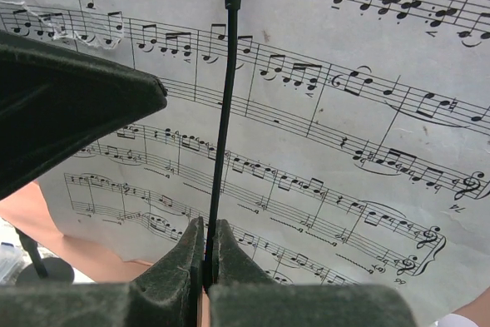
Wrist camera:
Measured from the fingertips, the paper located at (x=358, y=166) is 2.7 in away.
